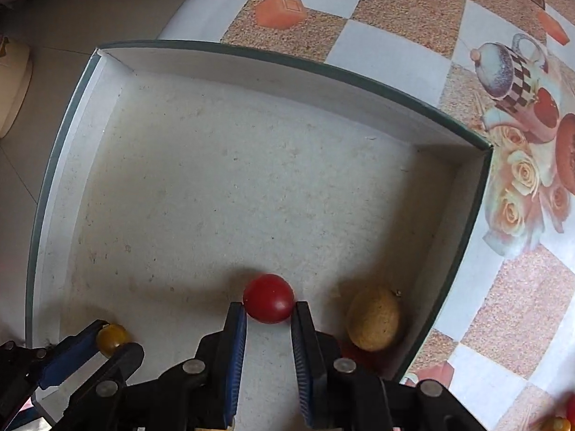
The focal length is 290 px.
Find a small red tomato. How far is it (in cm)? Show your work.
Pixel: (267, 296)
Edge pixels: (257, 277), (280, 321)
Span in the image = √((280 − 257)² + (321 − 277)²) = 50 px
Real span ≈ 2.0 cm
Distance from the camera = focal length × real span / span in the image = 290 × 2.0 / 50 = 11.6 cm
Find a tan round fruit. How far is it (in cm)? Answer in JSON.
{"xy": [373, 315], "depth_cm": 10.2}
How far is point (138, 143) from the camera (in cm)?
15.3
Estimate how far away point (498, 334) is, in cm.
10.5
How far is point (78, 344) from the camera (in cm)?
13.1
